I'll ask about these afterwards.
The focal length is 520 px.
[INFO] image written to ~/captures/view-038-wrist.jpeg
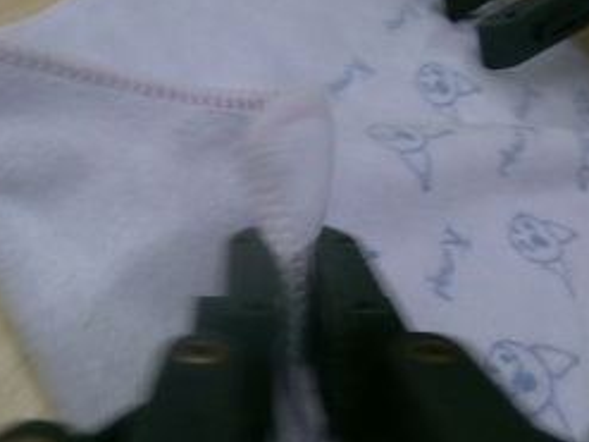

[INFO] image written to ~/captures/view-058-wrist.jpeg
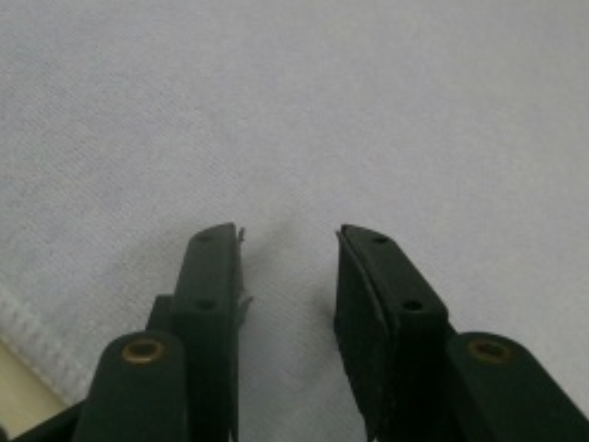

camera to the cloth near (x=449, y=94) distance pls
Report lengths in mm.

199 millimetres or so.

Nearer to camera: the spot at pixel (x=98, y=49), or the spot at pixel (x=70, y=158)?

The spot at pixel (x=70, y=158).

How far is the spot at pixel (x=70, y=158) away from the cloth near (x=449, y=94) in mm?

My estimate is 141 millimetres.

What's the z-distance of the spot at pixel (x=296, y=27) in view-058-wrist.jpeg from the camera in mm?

181 millimetres from the camera.

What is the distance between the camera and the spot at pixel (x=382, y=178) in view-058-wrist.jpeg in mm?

Somewhere near 169 millimetres.

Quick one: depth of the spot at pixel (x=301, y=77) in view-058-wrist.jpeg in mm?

About 173 millimetres.

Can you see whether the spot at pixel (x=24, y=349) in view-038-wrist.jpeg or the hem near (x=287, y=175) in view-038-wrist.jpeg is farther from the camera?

Probably the hem near (x=287, y=175) in view-038-wrist.jpeg.

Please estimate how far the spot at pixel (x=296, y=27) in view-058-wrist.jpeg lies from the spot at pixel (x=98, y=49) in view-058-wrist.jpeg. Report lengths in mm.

They're about 74 millimetres apart.

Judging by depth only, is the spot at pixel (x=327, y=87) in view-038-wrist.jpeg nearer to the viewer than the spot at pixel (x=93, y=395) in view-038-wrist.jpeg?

no

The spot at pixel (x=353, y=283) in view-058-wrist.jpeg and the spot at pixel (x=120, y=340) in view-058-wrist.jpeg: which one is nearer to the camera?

the spot at pixel (x=120, y=340) in view-058-wrist.jpeg

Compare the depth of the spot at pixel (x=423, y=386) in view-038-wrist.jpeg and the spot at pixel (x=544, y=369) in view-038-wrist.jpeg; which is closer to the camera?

The spot at pixel (x=423, y=386) in view-038-wrist.jpeg is in front.

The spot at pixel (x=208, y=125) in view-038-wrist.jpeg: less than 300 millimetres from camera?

yes

